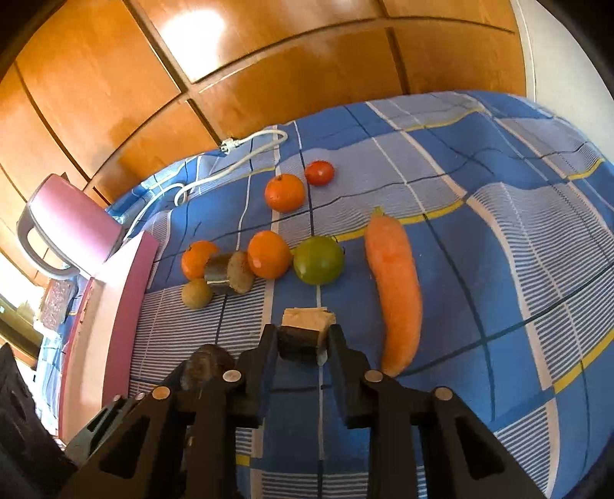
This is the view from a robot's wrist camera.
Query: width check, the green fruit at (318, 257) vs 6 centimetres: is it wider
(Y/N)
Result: N
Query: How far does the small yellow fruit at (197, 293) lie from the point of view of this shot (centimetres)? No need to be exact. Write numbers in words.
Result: eighteen centimetres
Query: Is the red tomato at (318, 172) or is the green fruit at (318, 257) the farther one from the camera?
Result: the red tomato
